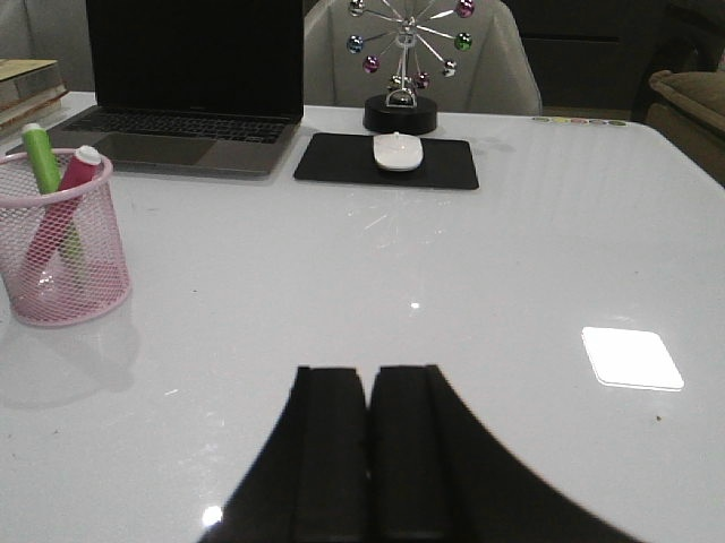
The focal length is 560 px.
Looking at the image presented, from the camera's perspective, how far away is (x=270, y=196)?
58.6 centimetres

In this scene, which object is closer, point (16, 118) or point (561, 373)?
point (561, 373)

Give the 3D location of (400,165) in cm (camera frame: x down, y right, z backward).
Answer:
(-10.4, 4.7, -62.6)

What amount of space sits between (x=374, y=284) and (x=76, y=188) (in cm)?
22.2

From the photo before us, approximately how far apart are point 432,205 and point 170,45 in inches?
17.92

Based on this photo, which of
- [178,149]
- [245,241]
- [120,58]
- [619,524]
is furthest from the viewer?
[120,58]

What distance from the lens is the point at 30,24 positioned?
3.630 ft

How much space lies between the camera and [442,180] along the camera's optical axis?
632 mm

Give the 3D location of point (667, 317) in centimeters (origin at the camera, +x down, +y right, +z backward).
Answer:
(4.4, 23.1, -42.2)

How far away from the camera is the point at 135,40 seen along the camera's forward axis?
0.776 m

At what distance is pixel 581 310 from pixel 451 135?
0.413 meters

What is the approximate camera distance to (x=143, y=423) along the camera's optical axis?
319 mm

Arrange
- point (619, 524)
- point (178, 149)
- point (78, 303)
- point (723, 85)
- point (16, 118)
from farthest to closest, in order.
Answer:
1. point (723, 85)
2. point (16, 118)
3. point (178, 149)
4. point (78, 303)
5. point (619, 524)

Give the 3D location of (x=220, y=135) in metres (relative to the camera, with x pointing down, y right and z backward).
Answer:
(-0.158, -0.177, -0.715)

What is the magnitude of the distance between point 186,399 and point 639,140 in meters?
0.705

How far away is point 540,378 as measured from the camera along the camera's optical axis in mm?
360

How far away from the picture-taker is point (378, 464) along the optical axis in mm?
89

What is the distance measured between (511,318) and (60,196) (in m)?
0.316

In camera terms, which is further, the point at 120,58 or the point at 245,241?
the point at 120,58

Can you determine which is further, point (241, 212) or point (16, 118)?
point (16, 118)

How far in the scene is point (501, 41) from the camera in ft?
3.061

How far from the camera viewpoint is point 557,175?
657 millimetres

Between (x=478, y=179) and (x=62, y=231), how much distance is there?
439mm
